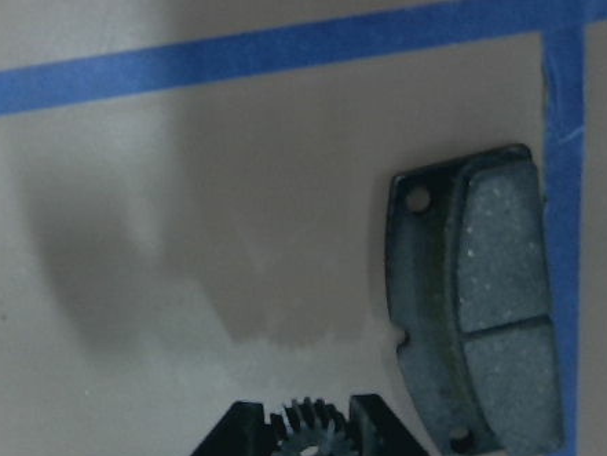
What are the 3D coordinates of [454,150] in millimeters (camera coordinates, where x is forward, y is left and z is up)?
(162, -38, 19)

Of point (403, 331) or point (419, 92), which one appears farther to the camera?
point (403, 331)

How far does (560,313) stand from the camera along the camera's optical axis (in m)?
0.184

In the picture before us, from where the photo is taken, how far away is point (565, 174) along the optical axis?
16.9cm

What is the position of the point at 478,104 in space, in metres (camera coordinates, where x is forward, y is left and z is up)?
(0.159, -0.043, 0.030)

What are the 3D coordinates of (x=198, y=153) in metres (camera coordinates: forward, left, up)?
(0.154, 0.026, 0.018)

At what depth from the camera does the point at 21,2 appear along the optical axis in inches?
5.37

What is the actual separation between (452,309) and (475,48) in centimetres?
6.5

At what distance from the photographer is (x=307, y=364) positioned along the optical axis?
0.588 ft

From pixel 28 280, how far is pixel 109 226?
0.085 ft

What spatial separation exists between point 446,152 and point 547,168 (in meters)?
0.027

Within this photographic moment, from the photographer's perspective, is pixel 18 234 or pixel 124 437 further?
pixel 124 437

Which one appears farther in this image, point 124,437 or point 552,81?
point 124,437

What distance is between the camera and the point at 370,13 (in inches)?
5.81

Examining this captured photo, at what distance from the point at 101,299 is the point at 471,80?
0.356 feet

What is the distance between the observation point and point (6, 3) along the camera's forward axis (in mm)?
136

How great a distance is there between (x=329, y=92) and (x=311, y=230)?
3.5 centimetres

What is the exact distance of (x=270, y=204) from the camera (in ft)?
0.529

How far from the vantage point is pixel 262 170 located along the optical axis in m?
0.158

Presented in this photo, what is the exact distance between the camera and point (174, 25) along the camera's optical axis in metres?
0.143

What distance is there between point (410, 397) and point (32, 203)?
116mm
